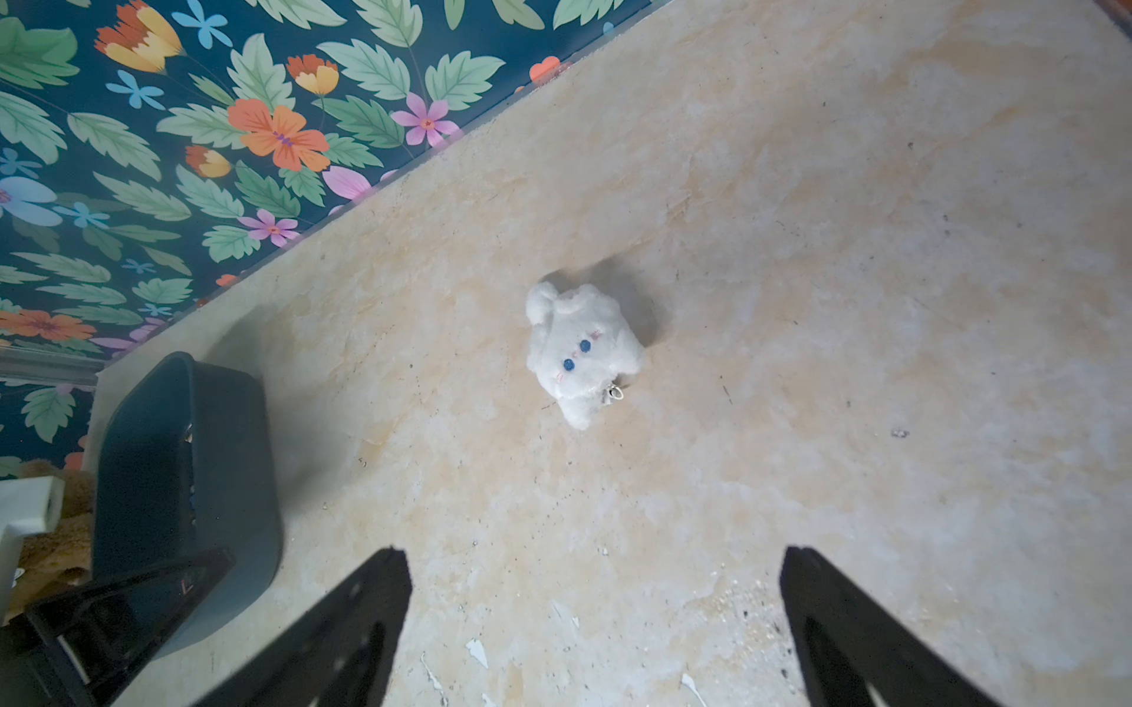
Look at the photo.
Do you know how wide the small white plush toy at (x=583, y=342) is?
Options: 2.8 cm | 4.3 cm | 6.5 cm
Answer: 6.5 cm
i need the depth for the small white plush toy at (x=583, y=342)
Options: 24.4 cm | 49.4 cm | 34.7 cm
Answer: 24.4 cm
